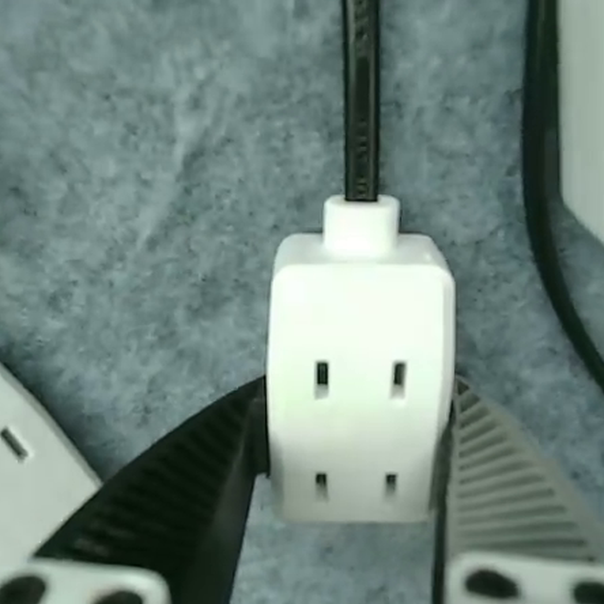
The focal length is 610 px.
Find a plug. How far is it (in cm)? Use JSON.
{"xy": [363, 293], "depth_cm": 9.5}
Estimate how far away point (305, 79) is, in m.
0.09
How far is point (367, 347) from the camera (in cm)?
9.8
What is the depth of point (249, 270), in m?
0.11
